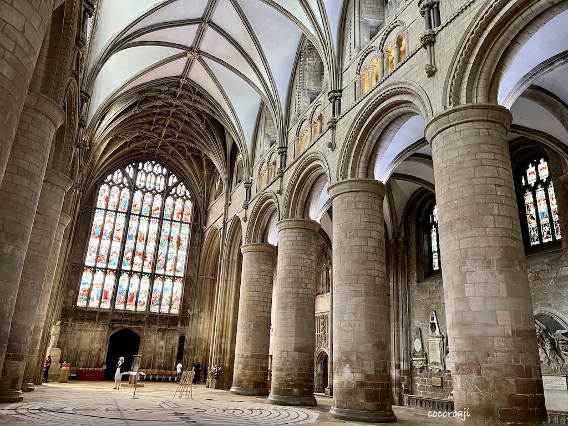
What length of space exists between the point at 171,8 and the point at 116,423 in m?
14.7

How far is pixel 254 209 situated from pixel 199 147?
362 inches

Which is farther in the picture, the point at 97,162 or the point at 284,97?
the point at 97,162

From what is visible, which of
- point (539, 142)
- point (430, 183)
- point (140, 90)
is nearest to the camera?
point (539, 142)

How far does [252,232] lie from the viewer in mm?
19297

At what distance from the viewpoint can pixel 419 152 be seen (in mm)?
15516

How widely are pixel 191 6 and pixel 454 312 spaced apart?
49.1 feet

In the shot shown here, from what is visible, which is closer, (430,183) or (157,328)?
(430,183)

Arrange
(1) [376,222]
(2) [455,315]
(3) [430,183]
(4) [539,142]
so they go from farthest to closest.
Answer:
(3) [430,183], (4) [539,142], (1) [376,222], (2) [455,315]

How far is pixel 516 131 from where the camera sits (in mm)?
12969

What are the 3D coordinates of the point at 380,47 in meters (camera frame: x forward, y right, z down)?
(12.02, 2.63, -4.50)

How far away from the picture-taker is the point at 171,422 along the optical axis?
7.64 m

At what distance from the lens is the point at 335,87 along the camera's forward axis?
13797mm

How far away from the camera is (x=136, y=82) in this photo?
2038cm

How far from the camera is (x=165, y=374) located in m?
26.5

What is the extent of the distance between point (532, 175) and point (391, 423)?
383 inches

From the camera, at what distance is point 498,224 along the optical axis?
7.34 m

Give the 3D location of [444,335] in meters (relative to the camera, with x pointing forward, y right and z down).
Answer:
(16.22, 5.89, 4.48)

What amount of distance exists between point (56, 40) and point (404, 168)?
1238cm

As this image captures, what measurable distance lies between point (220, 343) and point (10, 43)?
1815cm

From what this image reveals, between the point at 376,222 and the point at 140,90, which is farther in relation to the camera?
the point at 140,90

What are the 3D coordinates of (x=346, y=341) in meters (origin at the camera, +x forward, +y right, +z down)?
(10.15, 1.43, 2.94)

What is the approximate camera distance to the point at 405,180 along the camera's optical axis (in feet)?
58.1
